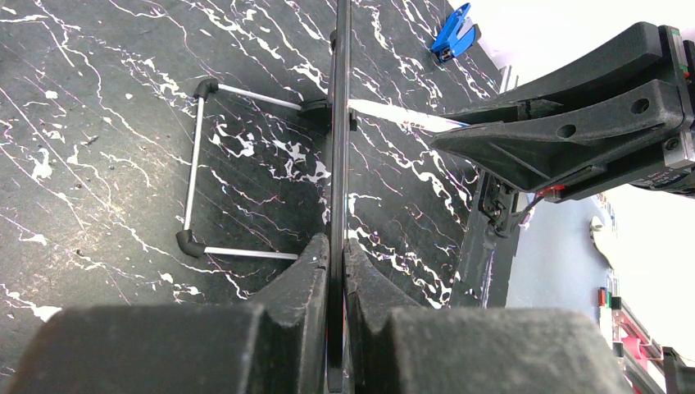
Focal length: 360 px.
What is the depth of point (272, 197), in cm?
33.5
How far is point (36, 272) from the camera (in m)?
0.22
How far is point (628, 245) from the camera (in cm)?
88.3
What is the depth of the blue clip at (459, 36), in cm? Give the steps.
True size ≈ 5.9 cm
Opposite edges: (445, 22), (469, 47)
Size in the image = √((469 − 445)² + (47 − 22)²) = 35 px
Depth = focal length × true size ÷ size in the image = 360 × 5.9 ÷ 35 = 60.7 cm
